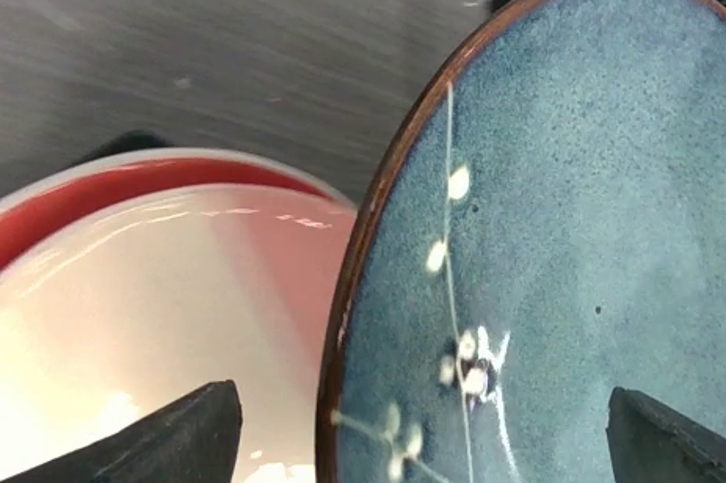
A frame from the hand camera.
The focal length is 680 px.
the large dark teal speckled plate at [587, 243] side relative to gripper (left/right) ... Right.
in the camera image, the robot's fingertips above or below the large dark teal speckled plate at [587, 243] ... Below.
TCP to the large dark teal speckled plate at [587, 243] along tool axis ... 4.8 cm.
